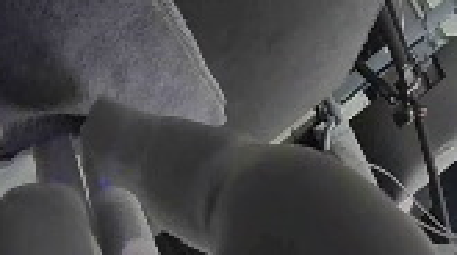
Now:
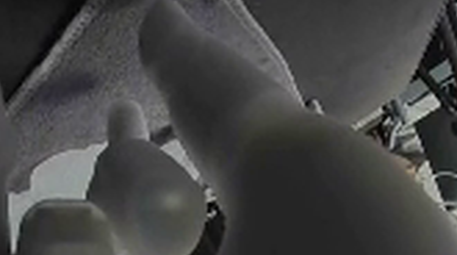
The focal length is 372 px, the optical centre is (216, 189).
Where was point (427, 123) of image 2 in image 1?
[363, 119]
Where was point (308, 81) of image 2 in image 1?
[236, 70]
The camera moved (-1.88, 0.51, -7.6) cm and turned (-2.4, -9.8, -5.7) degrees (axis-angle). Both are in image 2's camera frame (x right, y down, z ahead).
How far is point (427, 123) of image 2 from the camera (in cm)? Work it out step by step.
Same point in image 1: (363, 119)
Lens distortion: too large to triangulate
Depth by eye ≈ 123.3 cm
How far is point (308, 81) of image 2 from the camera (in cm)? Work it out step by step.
Same point in image 1: (236, 70)
Lens distortion: too large to triangulate
Depth by eye ≈ 29.6 cm
